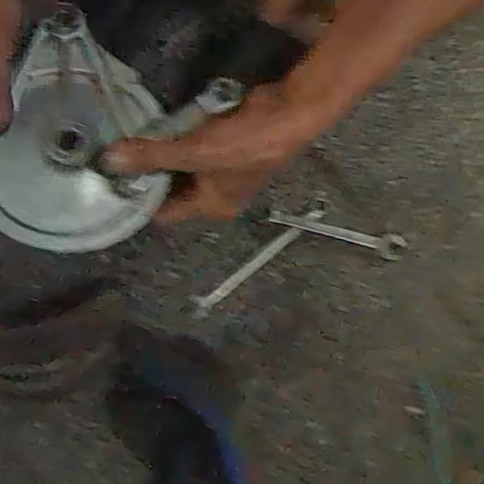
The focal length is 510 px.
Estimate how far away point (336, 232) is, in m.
0.397
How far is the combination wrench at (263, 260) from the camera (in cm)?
39.1
